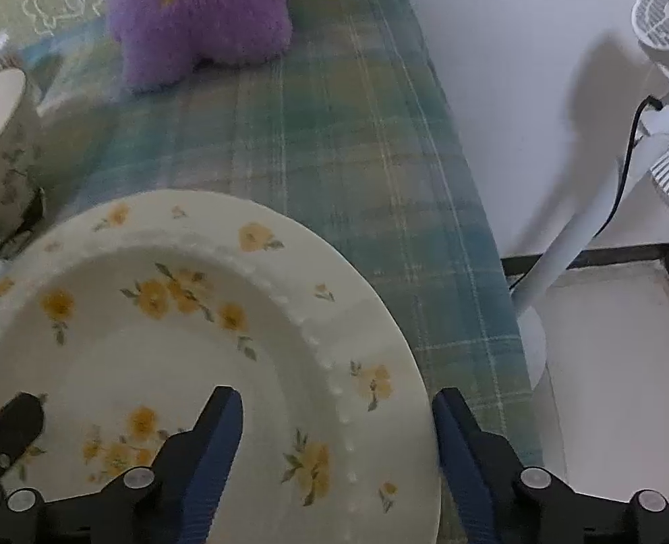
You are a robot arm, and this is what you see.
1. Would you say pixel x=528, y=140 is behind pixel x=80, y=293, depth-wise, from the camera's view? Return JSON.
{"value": true}
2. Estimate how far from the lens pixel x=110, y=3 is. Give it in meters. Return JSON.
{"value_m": 0.205}
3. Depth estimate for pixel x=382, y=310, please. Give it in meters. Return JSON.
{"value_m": 0.124}
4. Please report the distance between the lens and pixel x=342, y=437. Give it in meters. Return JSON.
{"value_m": 0.109}
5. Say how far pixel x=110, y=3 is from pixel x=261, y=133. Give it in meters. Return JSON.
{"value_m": 0.153}
